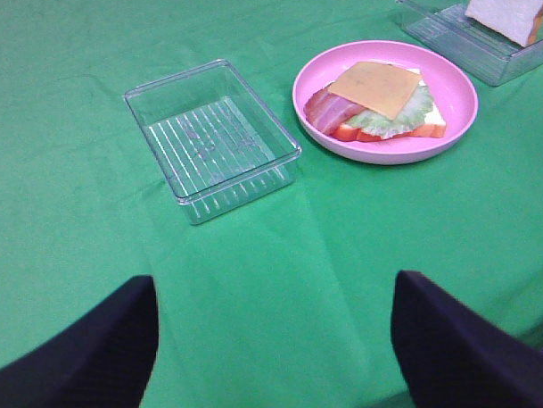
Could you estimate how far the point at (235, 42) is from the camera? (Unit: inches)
approximately 25.7 in

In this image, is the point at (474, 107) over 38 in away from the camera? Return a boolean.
false

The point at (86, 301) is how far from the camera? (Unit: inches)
approximately 15.6 in

